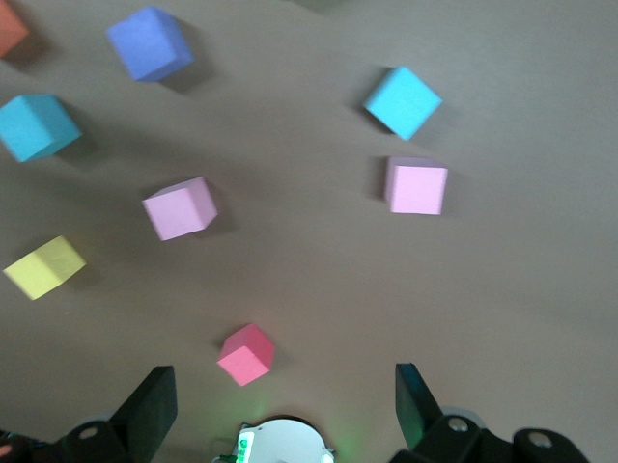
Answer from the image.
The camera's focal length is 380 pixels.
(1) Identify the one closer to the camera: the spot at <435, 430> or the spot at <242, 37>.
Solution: the spot at <435, 430>
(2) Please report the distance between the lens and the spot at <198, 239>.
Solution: 0.569 m
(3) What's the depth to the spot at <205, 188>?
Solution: 0.532 m
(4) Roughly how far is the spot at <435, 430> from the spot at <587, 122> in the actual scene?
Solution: 0.528 m
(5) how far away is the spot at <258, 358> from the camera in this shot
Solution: 0.576 m
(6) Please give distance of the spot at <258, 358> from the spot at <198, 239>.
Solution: 0.205 m
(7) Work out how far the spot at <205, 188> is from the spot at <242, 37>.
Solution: 0.205 m
